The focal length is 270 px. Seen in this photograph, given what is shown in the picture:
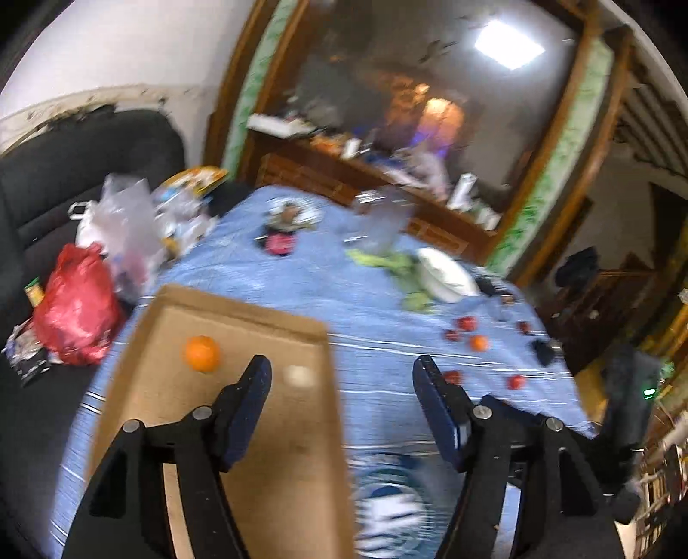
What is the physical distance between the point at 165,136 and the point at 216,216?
474 millimetres

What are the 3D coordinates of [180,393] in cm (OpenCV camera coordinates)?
(-15.3, 9.8, 20.1)

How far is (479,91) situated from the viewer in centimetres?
80.5

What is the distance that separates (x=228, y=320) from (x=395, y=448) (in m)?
0.239

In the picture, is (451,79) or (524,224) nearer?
(451,79)

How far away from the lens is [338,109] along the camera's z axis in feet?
3.456

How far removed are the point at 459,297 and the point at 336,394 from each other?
0.368 m

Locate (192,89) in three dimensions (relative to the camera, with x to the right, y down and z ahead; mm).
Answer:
(-811, -1082, 946)

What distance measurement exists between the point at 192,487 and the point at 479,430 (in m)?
0.080

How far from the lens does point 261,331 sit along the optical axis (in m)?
0.299

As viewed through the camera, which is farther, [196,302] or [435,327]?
[435,327]

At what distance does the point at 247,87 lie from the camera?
101.9 centimetres

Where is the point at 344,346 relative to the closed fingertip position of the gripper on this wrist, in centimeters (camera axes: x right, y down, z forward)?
(0.2, 4.0, 21.4)

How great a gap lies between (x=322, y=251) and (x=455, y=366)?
0.317 m

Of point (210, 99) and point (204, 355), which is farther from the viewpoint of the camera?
point (210, 99)

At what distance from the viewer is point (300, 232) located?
0.533 m

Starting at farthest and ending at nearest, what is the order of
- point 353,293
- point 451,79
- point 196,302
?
point 451,79
point 353,293
point 196,302

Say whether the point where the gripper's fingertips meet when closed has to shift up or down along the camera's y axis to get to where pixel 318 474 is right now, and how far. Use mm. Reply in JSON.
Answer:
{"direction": "down", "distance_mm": 136}

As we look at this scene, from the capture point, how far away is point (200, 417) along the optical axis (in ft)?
0.236

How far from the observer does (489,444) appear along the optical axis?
56 millimetres

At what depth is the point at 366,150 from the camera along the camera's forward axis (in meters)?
1.063

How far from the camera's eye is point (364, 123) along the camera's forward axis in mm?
1051

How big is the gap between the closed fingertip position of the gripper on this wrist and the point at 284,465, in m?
0.148

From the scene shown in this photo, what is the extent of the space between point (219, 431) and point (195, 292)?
0.231m

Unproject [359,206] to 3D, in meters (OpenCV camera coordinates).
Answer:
(0.030, -0.154, 0.472)

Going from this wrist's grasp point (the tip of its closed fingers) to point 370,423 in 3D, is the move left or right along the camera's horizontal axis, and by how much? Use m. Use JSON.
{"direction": "right", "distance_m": 0.031}

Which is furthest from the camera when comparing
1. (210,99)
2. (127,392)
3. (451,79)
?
(210,99)
